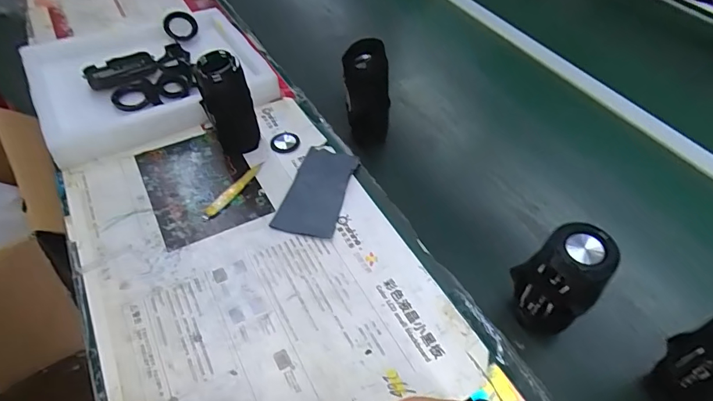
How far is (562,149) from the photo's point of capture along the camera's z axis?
38.71 inches

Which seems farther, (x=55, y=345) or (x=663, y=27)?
(x=663, y=27)

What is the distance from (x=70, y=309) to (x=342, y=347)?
0.426 metres

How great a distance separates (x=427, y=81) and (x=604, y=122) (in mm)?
399

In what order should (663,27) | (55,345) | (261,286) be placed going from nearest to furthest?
(261,286)
(55,345)
(663,27)

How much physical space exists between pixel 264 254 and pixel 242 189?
0.117 meters

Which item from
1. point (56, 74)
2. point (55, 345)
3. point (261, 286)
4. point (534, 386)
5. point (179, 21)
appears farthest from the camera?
point (179, 21)

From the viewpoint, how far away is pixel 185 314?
1.623 feet

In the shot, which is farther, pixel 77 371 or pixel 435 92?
pixel 435 92

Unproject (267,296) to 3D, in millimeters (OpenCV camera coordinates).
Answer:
(-105, 113, 514)

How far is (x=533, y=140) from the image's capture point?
0.985 metres

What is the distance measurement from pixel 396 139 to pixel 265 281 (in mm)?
331

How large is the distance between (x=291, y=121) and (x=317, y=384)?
421 millimetres

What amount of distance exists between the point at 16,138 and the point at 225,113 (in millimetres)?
479

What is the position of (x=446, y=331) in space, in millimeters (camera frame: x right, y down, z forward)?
(102, 149, 491)

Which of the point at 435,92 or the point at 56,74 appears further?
the point at 435,92

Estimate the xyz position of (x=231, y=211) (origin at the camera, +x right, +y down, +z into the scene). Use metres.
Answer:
(-0.173, 0.015, 0.599)

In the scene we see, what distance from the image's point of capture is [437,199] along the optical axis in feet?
2.468

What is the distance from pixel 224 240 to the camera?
0.565 m

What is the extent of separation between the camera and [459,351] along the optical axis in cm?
47.5

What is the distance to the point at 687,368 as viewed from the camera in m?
0.408

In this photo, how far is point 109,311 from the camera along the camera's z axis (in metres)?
0.496

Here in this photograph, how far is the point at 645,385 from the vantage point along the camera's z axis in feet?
1.606
